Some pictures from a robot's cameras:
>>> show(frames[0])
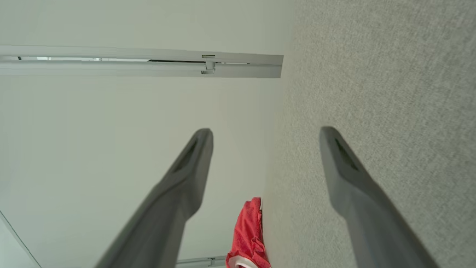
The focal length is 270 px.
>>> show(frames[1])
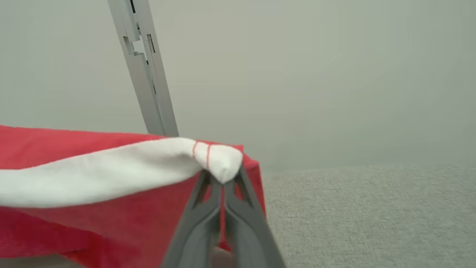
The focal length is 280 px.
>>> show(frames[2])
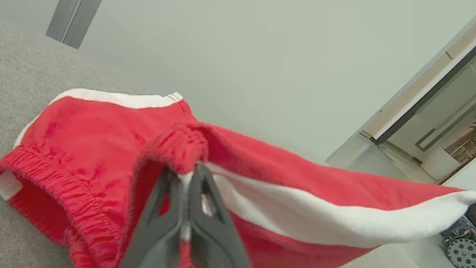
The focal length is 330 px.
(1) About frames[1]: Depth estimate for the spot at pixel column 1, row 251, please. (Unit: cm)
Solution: About 19.4 centimetres.
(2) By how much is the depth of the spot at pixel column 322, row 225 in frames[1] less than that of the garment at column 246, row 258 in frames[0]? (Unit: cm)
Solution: 33.6 centimetres.
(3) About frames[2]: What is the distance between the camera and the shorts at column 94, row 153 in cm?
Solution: About 21.4 centimetres.
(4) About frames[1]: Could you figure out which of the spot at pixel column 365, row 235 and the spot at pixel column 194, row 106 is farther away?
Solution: The spot at pixel column 194, row 106.
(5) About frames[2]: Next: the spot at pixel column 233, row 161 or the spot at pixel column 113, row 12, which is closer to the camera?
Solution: The spot at pixel column 233, row 161.
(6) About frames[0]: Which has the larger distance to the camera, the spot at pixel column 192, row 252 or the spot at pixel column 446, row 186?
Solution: The spot at pixel column 192, row 252.
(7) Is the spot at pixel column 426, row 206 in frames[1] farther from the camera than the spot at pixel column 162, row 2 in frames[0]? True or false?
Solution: False.
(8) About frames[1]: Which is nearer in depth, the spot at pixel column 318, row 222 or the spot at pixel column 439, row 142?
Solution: The spot at pixel column 318, row 222.
